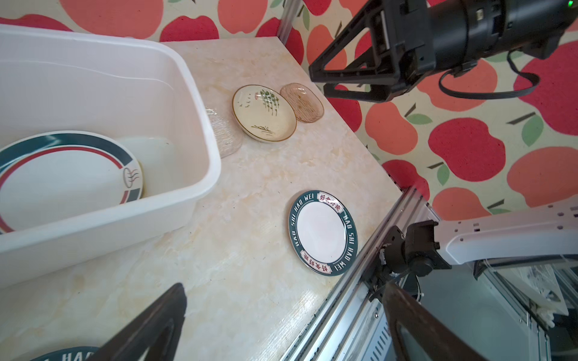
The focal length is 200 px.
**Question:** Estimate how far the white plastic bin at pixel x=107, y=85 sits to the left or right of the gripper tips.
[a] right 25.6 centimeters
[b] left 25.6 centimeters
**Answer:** b

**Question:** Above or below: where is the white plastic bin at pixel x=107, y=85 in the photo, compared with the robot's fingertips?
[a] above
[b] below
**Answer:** a

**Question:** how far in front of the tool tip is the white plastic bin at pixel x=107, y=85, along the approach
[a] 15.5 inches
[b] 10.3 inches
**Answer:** b

